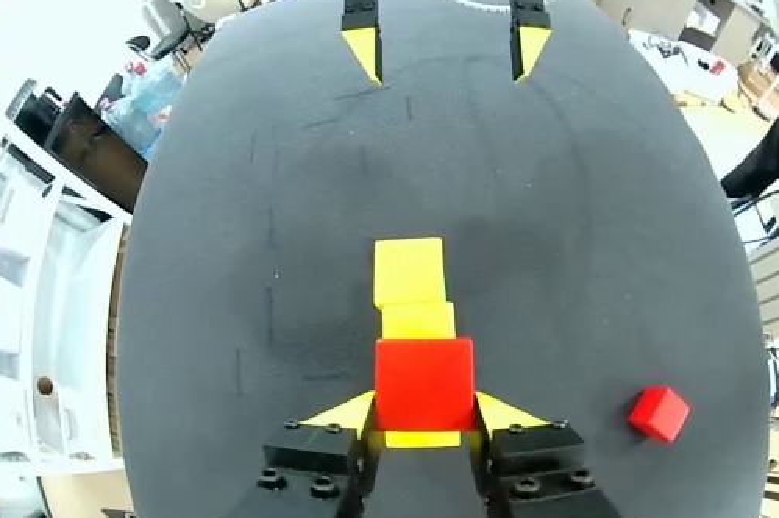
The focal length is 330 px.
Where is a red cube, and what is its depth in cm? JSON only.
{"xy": [425, 383], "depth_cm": 10.5}
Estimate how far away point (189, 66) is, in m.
1.422
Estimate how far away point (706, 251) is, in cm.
22.7
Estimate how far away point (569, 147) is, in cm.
26.4
